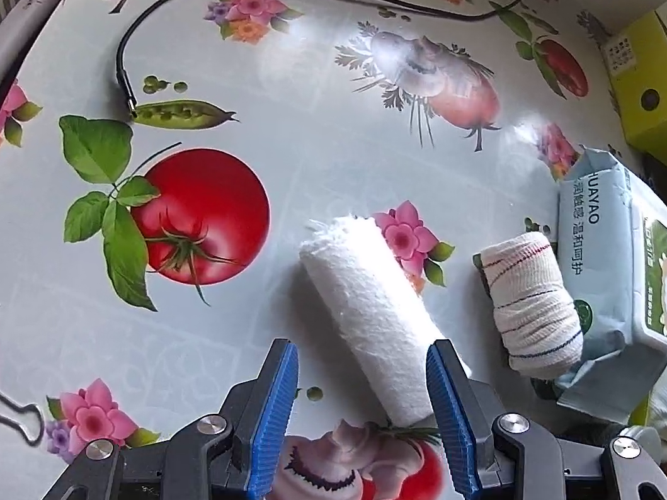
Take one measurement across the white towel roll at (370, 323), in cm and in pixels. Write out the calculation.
True size: about 4.0 cm
Opposite edges: (344, 339), (418, 296)
Size in pixels = sqrt((418 - 344)^2 + (339 - 296)^2) = 86 px
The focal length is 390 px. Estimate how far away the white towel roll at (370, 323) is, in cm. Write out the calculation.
Depth = focal length * true size / size in pixels = 390 * 4.0 / 86 = 18.1 cm
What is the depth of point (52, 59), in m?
0.142
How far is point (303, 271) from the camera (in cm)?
18.6
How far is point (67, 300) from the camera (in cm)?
14.3
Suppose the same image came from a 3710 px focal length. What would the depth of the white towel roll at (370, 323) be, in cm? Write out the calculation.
Depth = focal length * true size / size in pixels = 3710 * 4.0 / 86 = 172.6 cm
